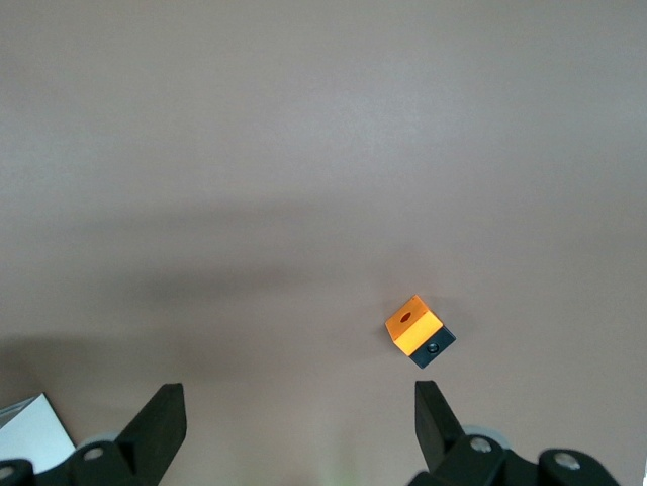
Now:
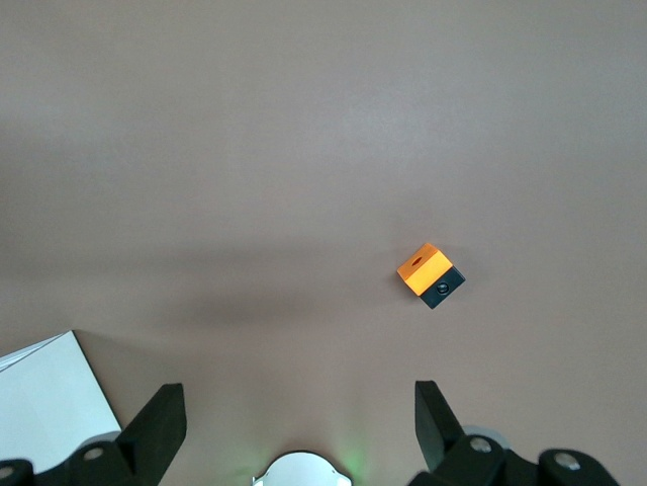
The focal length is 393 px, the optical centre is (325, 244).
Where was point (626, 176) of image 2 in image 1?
[616, 224]
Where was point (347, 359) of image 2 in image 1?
[335, 412]
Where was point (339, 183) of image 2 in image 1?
[323, 237]
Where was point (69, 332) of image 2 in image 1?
[40, 396]
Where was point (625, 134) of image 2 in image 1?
[615, 182]
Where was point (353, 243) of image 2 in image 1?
[339, 297]
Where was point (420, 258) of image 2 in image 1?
[408, 314]
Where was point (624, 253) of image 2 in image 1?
[613, 300]
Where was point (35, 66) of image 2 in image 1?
out of view
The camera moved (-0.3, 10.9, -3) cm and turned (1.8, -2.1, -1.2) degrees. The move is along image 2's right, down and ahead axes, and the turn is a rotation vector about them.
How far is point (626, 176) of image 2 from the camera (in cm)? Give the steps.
Match in image 1: (616, 224)
Lens distortion: small
With the camera's turn undone = (616, 224) rotated by (-1.8, 2.1, 1.2) degrees = (639, 242)
Shift in y = 242 − 176 = 66 px
Pixels from centre = 242 − 244 = -2 px
Depth = (focal length × move down − pixels from centre × move ahead) ÷ shift = (393 × 10.9 − (-2) × (-3)) ÷ 66 = (4283.7 − 6) ÷ 66 = 4277.7 ÷ 66 = 64.8 cm
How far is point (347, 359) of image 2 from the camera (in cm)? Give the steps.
Match in image 1: (335, 412)
Lens distortion: small
With the camera's turn undone = (335, 412) rotated by (-1.8, 2.1, 1.2) degrees = (346, 427)
Shift in y = 427 − 359 = 68 px
Pixels from centre = 427 − 244 = 183 px
Depth = (focal length × move down − pixels from centre × move ahead) ÷ shift = (393 × 10.9 − 183 × (-3)) ÷ 68 = (4283.7 − (-549)) ÷ 68 = 4832.7 ÷ 68 = 71.1 cm
